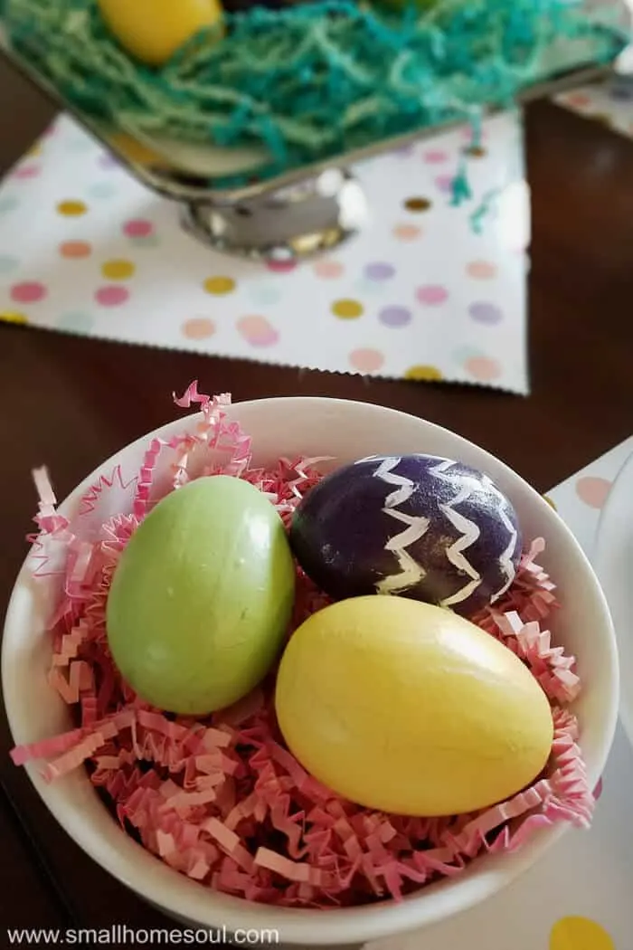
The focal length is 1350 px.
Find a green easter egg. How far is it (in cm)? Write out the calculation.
Position in the image: (202, 596)
Edges: (167, 710), (235, 479)
Span in pixels = √((235 − 167)² + (710 − 479)²) = 241 px
Physical span ≈ 5.4 cm
Distance = focal length × physical span / span in pixels = 1350 × 5.4 / 241 = 30.2 cm
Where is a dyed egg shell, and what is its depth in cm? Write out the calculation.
Position in the image: (410, 707)
Edges: (281, 664), (549, 754)
Span in pixels = √((549 − 281)² + (754 − 664)²) = 283 px
Physical span ≈ 6.0 cm
Distance = focal length × physical span / span in pixels = 1350 × 6.0 / 283 = 28.6 cm
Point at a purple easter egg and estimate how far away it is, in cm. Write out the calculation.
Position in the image: (408, 532)
Edges: (292, 520), (520, 544)
Span in pixels = √((520 − 292)² + (544 − 520)²) = 229 px
Physical span ≈ 5.3 cm
Distance = focal length × physical span / span in pixels = 1350 × 5.3 / 229 = 31.2 cm
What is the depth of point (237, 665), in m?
0.30
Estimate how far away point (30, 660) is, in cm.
30.3
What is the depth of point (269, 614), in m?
0.30
